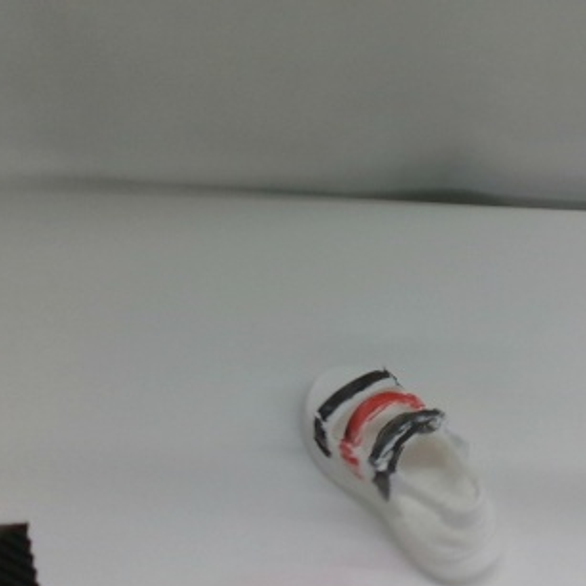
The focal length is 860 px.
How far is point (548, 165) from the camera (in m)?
0.558
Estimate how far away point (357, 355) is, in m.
0.482
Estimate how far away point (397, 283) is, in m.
0.510
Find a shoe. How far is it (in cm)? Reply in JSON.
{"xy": [384, 447], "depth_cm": 41.0}
